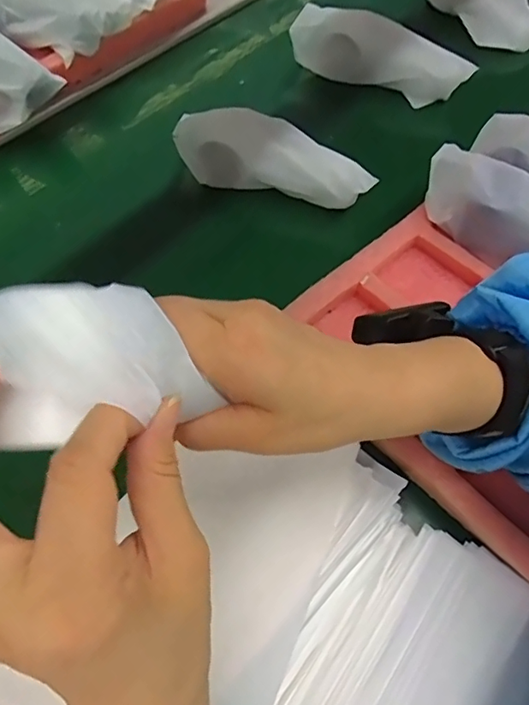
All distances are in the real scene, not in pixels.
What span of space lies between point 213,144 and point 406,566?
397mm

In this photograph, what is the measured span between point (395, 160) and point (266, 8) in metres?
0.35

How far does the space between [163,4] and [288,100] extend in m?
0.19

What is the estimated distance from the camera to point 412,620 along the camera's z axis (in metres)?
0.35

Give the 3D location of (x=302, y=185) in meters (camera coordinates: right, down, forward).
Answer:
(0.036, -0.159, 0.503)

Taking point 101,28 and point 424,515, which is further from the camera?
point 101,28

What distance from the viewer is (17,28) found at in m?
0.57

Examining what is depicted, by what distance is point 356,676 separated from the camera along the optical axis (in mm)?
333

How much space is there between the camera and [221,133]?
0.50m

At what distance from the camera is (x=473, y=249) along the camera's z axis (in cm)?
46.5

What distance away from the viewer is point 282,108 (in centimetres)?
63.4

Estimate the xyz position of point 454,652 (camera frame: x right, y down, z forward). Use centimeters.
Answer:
(12.3, 19.4, 34.2)

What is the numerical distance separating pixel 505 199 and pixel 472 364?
0.20 metres

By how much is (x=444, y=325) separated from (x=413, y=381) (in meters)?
0.07

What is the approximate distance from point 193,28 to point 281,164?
32.6 cm

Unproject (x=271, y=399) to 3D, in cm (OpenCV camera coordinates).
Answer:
(0.3, 2.1, 23.8)

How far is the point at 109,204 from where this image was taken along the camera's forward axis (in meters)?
0.53

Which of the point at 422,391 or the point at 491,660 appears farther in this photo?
the point at 491,660

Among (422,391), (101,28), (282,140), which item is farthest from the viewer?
(101,28)

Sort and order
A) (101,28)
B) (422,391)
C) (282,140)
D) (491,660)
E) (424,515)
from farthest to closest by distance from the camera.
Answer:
(101,28) → (282,140) → (424,515) → (491,660) → (422,391)

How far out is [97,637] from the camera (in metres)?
0.15

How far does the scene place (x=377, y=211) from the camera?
630mm

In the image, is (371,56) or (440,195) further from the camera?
(371,56)
